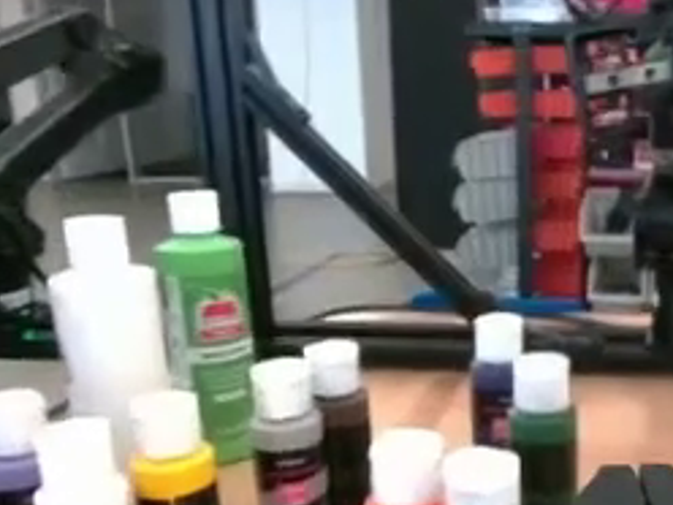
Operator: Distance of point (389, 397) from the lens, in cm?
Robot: 64.0
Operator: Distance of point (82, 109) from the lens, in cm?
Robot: 89.6
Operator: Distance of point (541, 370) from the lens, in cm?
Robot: 39.0
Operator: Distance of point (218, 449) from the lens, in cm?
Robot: 55.5
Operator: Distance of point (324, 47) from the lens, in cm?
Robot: 395.3
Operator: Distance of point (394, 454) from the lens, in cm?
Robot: 31.6
